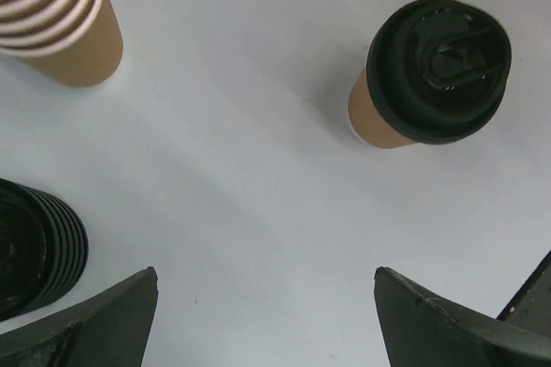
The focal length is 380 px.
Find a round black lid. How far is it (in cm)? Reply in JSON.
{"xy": [439, 59], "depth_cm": 21.3}
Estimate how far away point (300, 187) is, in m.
0.310
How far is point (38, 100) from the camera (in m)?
0.287
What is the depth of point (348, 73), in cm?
31.3
